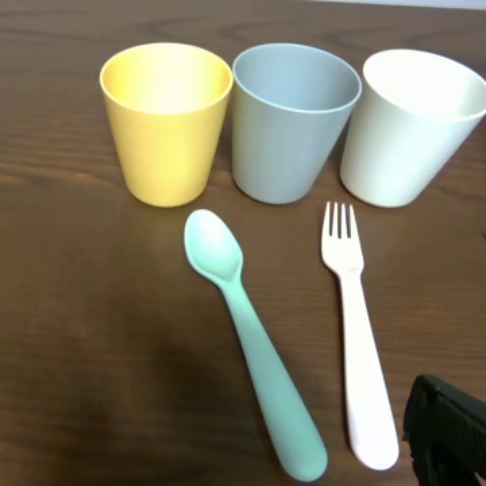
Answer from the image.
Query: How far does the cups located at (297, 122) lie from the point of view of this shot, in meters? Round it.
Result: About 0.24 m
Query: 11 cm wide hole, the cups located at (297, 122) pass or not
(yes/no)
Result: Yes
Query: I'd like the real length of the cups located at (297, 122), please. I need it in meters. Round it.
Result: About 0.10 m
